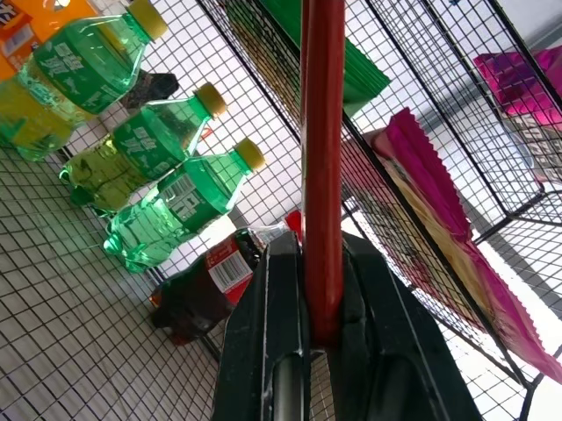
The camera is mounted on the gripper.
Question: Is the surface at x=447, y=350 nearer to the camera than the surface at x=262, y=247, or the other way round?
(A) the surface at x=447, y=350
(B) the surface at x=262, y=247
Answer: (A)

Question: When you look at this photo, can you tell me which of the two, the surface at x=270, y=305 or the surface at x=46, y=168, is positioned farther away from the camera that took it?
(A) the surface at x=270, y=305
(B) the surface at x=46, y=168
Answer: (B)

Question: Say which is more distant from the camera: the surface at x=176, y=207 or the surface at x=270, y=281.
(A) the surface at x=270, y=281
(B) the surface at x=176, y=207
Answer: (B)

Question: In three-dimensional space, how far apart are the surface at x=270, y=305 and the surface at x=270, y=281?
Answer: 7 millimeters

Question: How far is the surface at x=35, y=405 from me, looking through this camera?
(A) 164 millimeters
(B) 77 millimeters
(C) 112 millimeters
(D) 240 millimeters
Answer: (A)

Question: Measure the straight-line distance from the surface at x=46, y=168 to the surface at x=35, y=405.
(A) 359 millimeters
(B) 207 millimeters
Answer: (B)

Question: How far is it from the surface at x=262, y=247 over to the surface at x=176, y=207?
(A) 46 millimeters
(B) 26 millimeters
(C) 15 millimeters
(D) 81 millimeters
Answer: (D)

